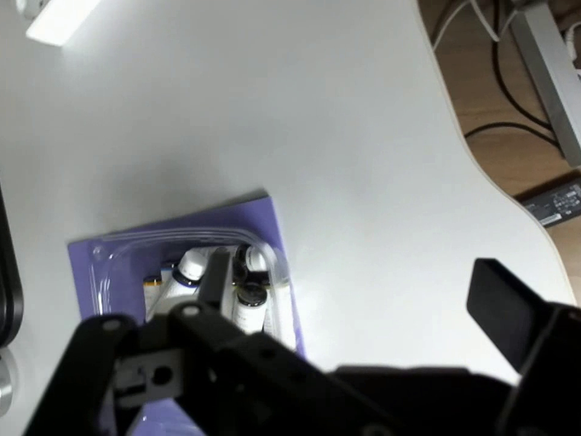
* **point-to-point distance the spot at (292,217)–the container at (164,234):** 5 inches
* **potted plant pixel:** No potted plant in this image
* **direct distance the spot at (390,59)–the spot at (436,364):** 9 inches
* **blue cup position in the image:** Not in the image
